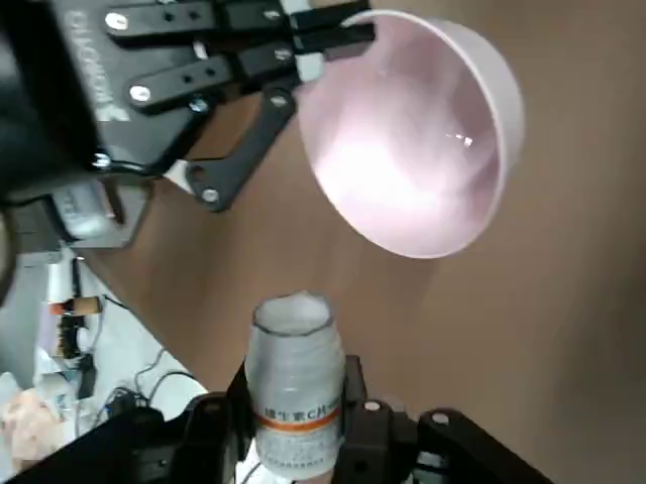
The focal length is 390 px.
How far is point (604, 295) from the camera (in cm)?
29.9
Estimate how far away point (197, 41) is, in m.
0.15
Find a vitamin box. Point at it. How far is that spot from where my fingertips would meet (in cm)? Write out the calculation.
Where the fingertips would meet: at (304, 374), depth ≈ 15.6 cm
Vitamin box: at (294, 388), depth ≈ 11.9 cm
Forward = object depth - fingertip depth = 11.9 - 15.6 = -3.7 cm
Right of the fingertips ≈ -0.1 cm
Down from the fingertips ≈ -0.8 cm
Total distance = sqrt(forward^2 + right^2 + down^2) = sqrt((-3.7)^2 + (-0.1)^2 + (-0.8)^2) = 3.8 cm
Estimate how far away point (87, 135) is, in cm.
14.1
